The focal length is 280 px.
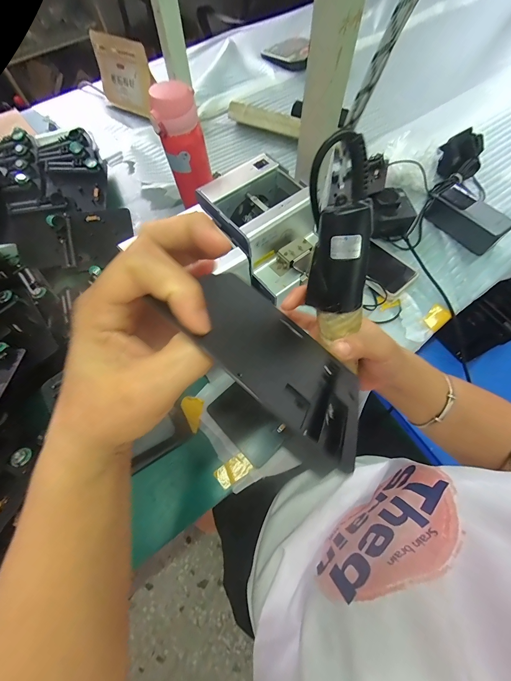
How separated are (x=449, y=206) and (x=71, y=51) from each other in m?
1.952

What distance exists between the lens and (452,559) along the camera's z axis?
18.6 centimetres

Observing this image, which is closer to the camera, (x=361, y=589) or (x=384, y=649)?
(x=384, y=649)

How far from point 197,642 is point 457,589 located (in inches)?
41.90

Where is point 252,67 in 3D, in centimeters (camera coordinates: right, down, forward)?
(-0.9, -79.5, 81.8)

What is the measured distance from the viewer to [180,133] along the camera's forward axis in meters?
0.403

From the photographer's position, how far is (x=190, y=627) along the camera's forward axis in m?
0.863

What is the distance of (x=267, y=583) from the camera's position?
0.383 metres

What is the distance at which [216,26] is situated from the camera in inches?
58.27

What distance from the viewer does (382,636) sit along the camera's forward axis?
0.551ft

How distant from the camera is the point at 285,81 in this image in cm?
77.3

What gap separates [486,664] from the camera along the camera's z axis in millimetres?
137

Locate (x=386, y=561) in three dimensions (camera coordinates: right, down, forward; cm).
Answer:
(9.2, 15.5, 19.7)

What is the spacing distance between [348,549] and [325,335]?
179 millimetres

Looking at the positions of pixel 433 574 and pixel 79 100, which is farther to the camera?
pixel 79 100

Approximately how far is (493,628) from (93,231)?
0.674 metres

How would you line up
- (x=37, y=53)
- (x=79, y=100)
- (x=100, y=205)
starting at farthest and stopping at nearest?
(x=37, y=53)
(x=79, y=100)
(x=100, y=205)

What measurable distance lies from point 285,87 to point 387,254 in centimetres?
63.2

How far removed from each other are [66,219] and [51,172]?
0.120m

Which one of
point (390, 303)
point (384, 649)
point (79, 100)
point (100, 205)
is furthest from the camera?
point (79, 100)

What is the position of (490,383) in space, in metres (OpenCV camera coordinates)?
(0.620, 0.113, 0.741)

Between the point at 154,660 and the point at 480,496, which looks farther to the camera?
the point at 154,660

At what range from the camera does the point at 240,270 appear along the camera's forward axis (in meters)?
0.358
